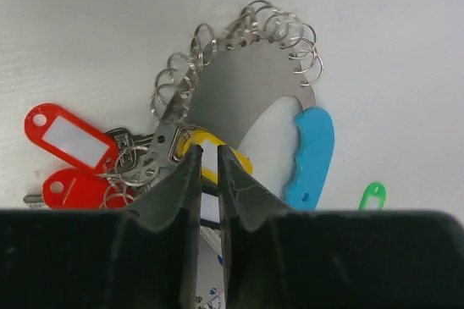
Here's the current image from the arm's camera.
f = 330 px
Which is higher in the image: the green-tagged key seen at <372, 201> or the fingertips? the fingertips
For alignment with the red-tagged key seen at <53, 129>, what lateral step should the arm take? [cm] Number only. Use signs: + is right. -7.8
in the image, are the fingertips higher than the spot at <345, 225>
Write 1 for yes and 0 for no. 1
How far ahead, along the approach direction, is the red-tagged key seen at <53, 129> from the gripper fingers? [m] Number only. 0.016
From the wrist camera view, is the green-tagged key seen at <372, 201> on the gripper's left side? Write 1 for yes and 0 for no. 0
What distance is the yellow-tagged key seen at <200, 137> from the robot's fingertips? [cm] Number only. 3.7
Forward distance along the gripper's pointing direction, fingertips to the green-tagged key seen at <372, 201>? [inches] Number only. 1.1
